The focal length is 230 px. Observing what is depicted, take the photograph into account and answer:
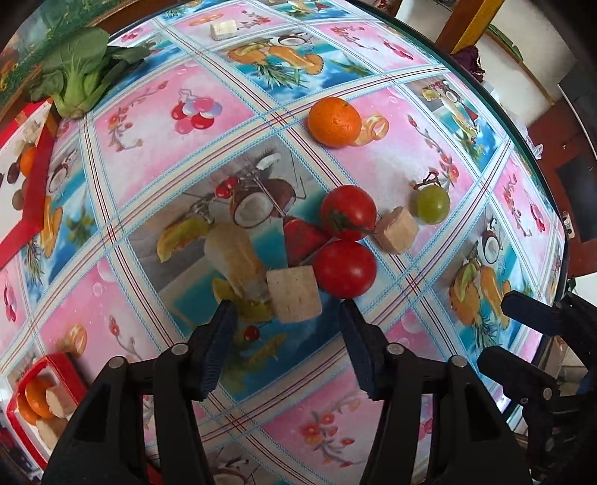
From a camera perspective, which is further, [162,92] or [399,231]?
[162,92]

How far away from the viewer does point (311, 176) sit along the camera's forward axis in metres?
0.145

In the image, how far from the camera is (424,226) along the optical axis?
0.146m

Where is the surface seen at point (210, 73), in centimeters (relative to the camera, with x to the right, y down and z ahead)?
(-7.2, -16.1, 16.3)

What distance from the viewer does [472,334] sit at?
129 mm

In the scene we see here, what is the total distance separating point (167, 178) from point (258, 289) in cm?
9.7

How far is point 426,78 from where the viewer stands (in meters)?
0.193

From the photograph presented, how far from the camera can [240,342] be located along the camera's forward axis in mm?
121

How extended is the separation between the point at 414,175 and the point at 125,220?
214 millimetres

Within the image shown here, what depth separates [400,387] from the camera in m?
0.055

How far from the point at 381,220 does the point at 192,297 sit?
0.408 feet

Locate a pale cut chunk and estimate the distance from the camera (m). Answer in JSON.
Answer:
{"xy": [294, 294], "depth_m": 0.107}

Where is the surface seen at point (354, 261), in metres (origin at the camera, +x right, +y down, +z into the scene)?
(0.033, 0.008, 0.108)

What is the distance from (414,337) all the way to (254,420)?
0.116 meters

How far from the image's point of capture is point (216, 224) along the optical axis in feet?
0.438

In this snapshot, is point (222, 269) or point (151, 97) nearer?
point (222, 269)

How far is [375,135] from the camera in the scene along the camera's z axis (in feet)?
0.521
